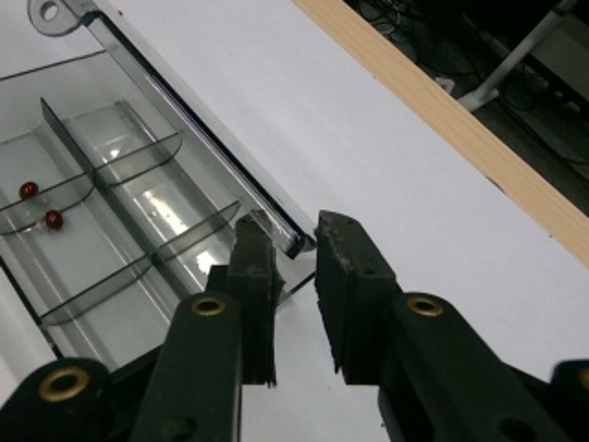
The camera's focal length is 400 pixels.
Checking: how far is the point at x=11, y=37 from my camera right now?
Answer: 0.266 m
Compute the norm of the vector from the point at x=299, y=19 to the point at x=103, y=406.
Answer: 0.404 m
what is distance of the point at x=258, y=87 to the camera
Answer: 0.324 m
